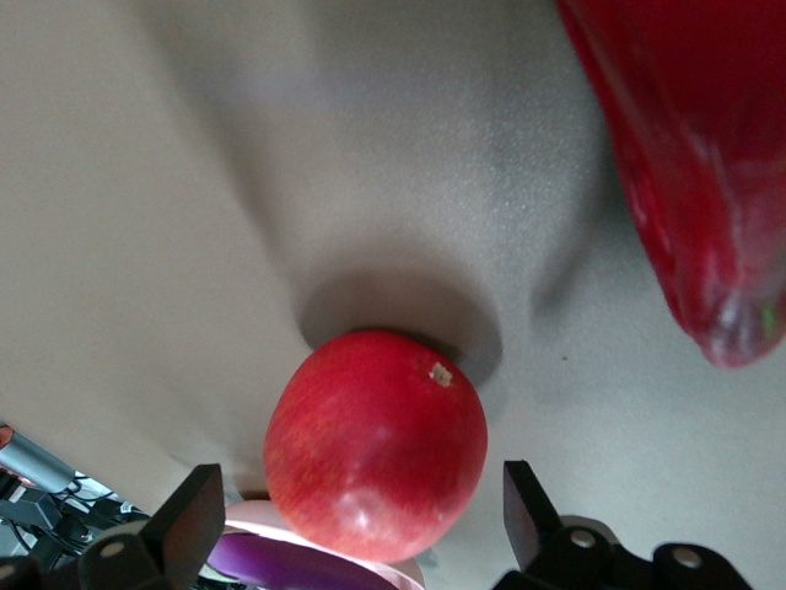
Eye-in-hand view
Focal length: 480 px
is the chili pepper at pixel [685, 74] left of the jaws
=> No
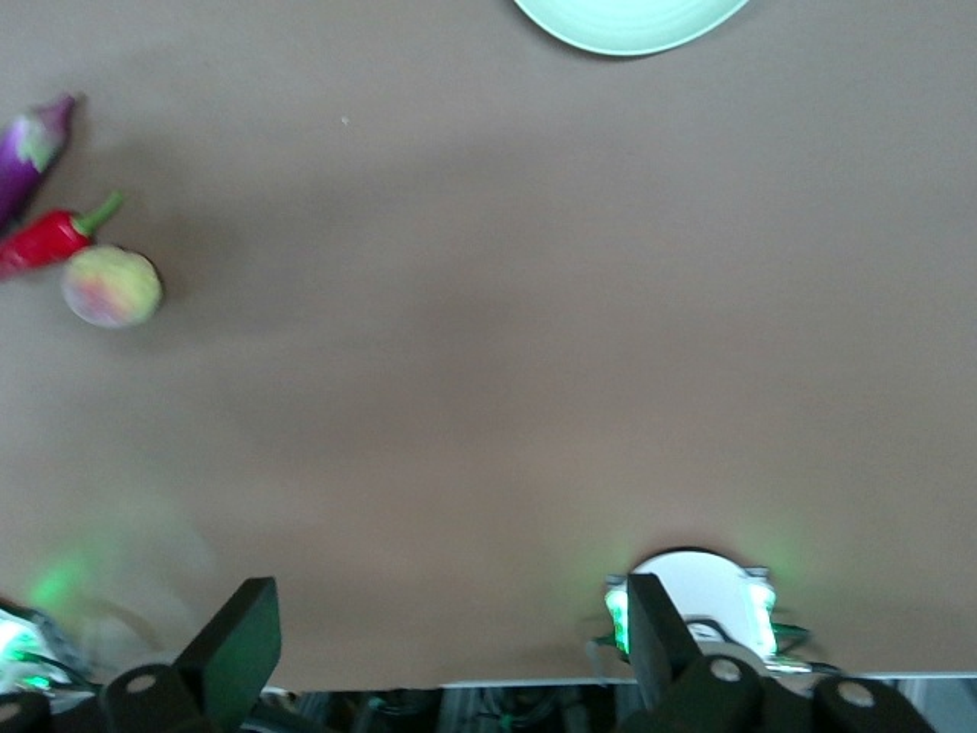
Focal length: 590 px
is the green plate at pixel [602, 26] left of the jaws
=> No
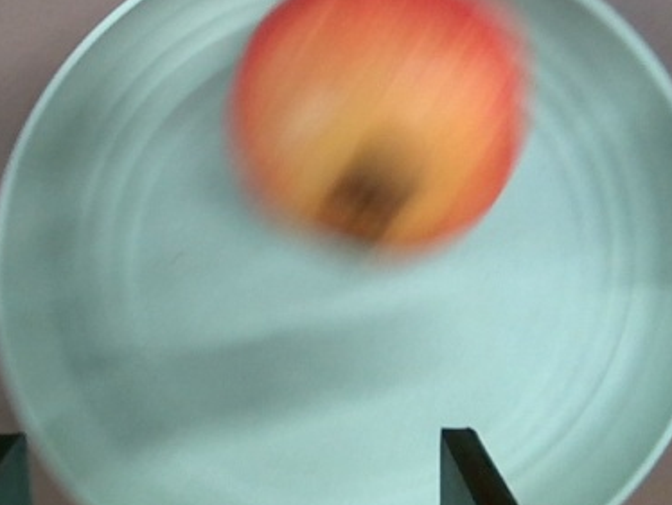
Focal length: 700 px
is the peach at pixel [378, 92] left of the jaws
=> No
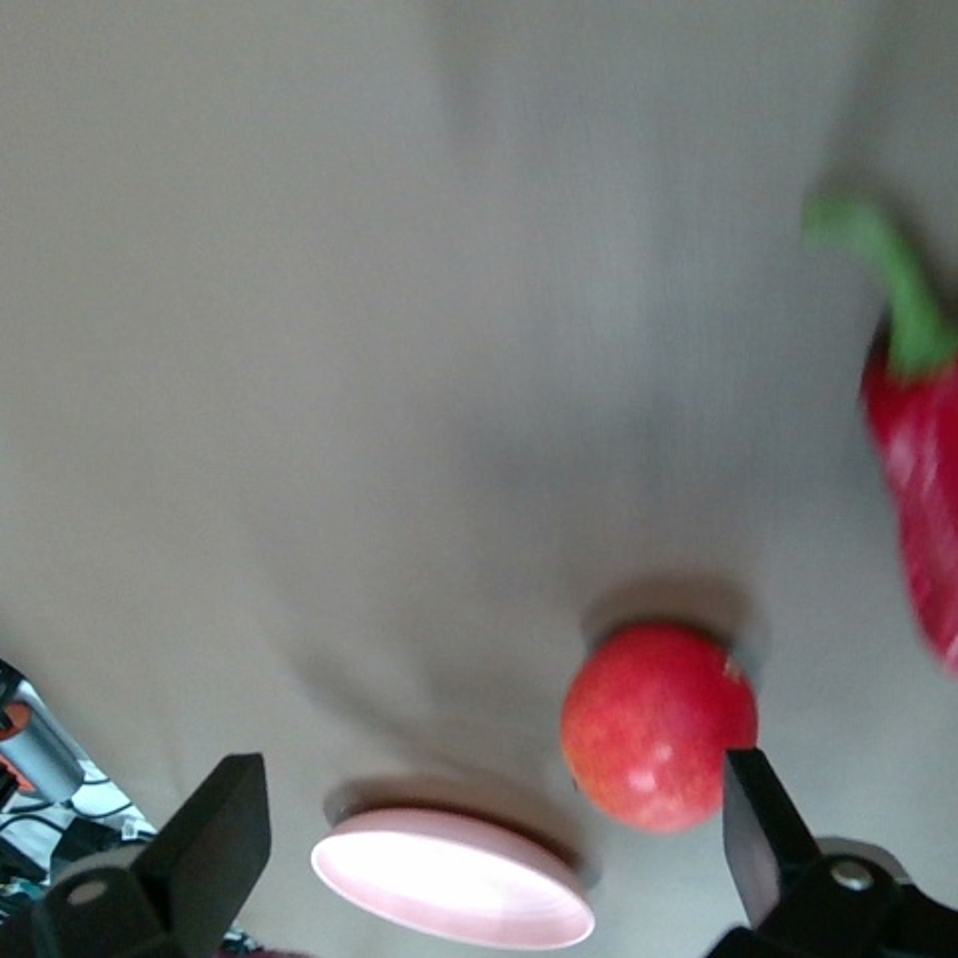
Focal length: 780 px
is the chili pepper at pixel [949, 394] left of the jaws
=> No
